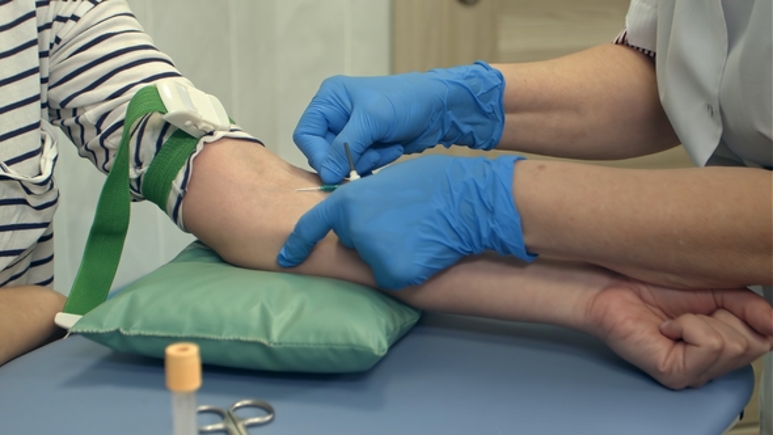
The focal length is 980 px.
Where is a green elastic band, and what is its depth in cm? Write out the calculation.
Pixel: (119, 206)
Edge pixels: (77, 313), (164, 106)
Apparent size = sqrt((164 - 77)**2 + (313 - 106)**2) = 225 px
Real size ~ 18.4 cm
Distance = focal length * real size / apparent size = 980 * 18.4 / 225 = 80.1 cm
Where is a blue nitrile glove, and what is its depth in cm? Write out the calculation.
Pixel: (418, 216)
Edge pixels: (284, 243), (512, 201)
Apparent size = sqrt((512 - 284)**2 + (243 - 201)**2) = 232 px
Real size ~ 17.8 cm
Distance = focal length * real size / apparent size = 980 * 17.8 / 232 = 75.2 cm
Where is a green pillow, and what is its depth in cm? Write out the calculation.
Pixel: (249, 316)
Edge pixels: (84, 316), (414, 324)
Apparent size = sqrt((414 - 84)**2 + (324 - 316)**2) = 330 px
Real size ~ 23.6 cm
Distance = focal length * real size / apparent size = 980 * 23.6 / 330 = 70.1 cm
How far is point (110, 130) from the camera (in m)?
0.833
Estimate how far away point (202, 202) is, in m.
0.825
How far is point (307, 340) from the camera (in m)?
0.679
